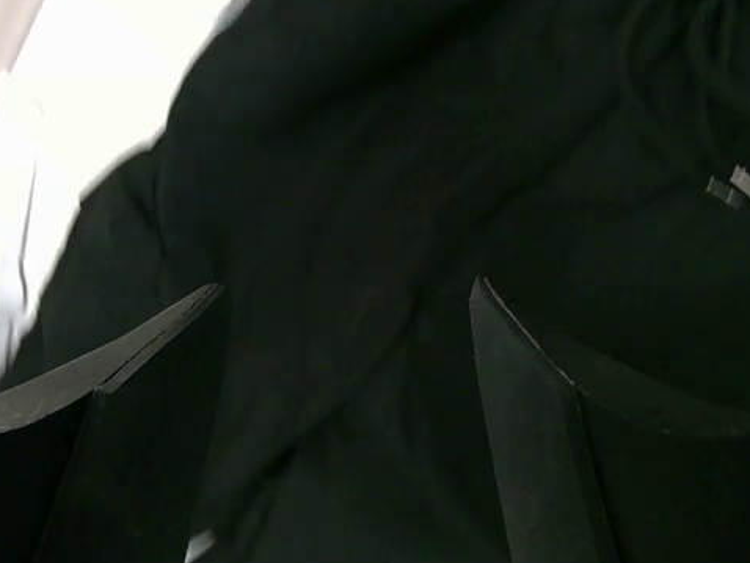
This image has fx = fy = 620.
To close the sideways distance to the drawstring at (x=699, y=39), should the arm shift right or left as seen by the wrist camera?
1. left
2. right

2

From the camera's perspective, should a hand pushing the drawstring at (x=699, y=39) sideways toward the gripper start on its left or right side?
1. right
2. left

1

